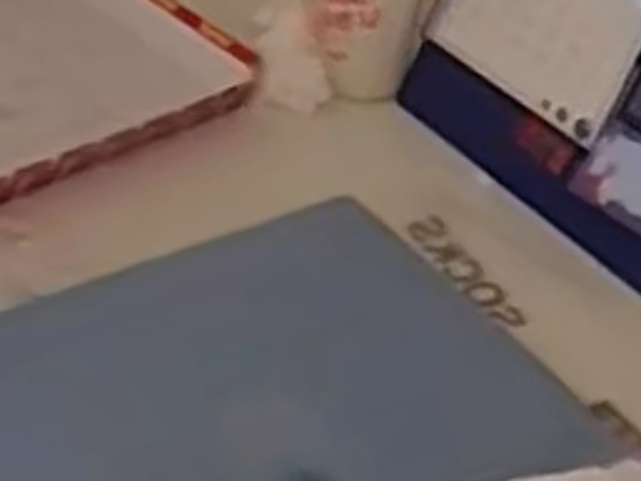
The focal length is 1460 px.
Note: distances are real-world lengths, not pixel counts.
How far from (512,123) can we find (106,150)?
23.7cm

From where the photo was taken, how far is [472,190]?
0.858m

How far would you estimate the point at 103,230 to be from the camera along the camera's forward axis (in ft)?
2.625

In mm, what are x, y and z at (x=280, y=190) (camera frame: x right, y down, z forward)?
(-23, -28, 835)

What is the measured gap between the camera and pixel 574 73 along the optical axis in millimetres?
832

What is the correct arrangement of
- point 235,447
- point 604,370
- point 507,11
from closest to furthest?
point 235,447
point 604,370
point 507,11

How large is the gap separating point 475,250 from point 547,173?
6.5 cm

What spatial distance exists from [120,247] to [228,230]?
6.1cm

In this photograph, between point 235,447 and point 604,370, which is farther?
point 604,370

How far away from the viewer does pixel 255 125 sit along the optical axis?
0.882 meters

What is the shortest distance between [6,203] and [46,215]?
0.025 metres

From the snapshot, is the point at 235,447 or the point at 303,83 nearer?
the point at 235,447

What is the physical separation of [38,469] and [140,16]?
14.85 inches

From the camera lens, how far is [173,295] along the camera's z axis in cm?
71.3

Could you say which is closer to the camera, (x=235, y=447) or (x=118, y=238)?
(x=235, y=447)

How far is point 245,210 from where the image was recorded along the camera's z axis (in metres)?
0.817

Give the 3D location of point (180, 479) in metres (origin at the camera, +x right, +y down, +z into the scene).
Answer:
(-0.062, 0.106, 0.647)

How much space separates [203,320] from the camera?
68.9cm

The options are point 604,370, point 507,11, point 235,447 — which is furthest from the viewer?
point 507,11

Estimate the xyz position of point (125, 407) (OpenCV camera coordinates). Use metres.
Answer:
(-0.089, 0.077, 0.664)

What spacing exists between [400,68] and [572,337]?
0.219 meters

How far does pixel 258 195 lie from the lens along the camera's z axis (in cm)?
82.8

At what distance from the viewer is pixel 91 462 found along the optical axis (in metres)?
0.655
